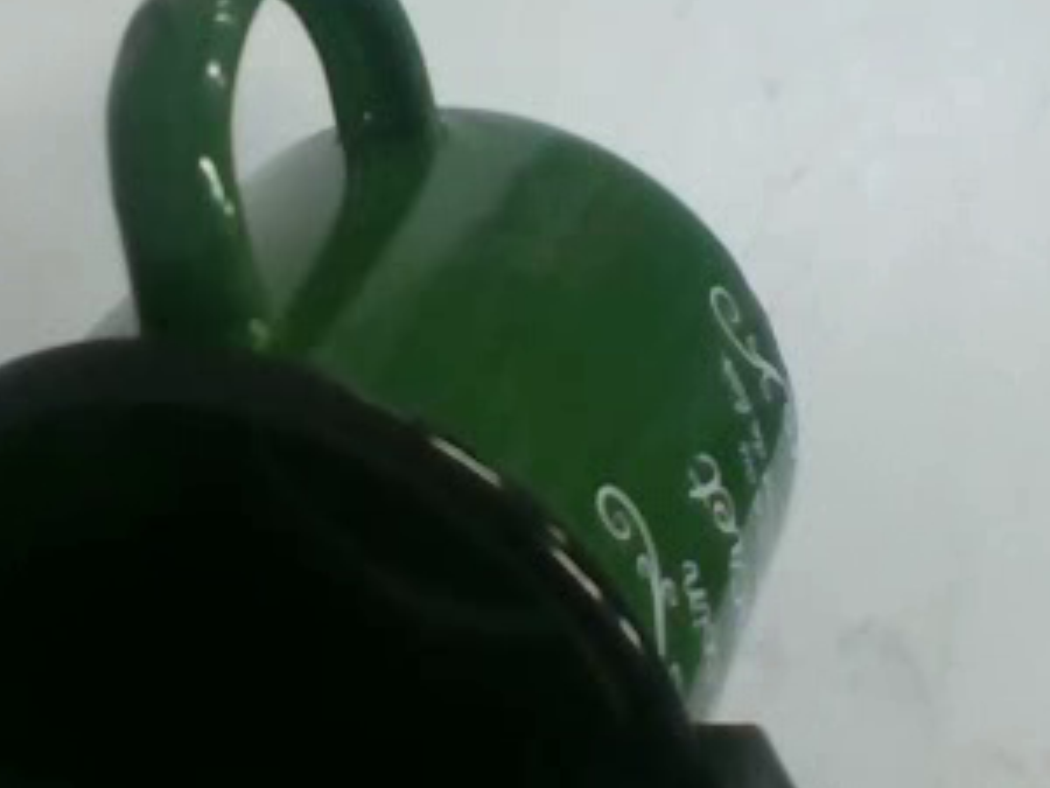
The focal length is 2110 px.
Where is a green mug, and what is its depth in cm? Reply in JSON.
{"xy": [313, 597], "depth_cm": 22.4}
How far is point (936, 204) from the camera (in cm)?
33.4
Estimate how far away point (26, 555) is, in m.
0.20
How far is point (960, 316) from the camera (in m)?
0.33
